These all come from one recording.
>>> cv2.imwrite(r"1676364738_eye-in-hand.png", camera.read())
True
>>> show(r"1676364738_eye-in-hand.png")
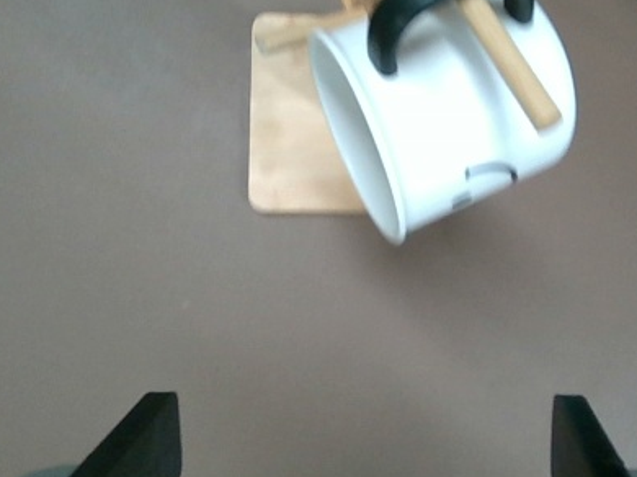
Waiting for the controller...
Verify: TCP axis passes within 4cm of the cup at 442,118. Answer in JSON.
{"value": false}
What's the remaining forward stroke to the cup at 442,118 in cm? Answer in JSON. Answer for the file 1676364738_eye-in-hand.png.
{"value_cm": 8}
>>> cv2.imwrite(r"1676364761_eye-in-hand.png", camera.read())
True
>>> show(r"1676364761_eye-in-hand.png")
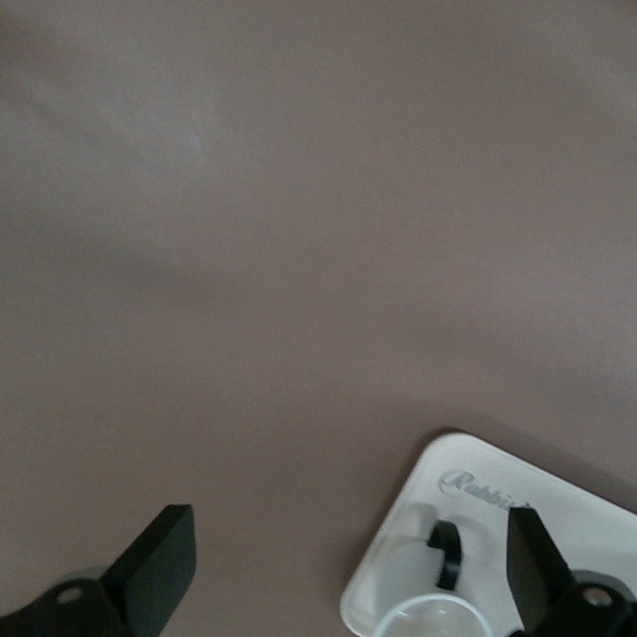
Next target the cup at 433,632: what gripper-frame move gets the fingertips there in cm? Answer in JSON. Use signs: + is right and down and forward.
{"right_cm": 5, "down_cm": 23, "forward_cm": 29}
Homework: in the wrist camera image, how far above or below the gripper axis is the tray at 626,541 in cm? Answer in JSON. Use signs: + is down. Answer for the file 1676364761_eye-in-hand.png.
{"down_cm": 16}
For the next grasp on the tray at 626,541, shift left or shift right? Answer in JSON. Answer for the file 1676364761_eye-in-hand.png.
{"value": "right"}
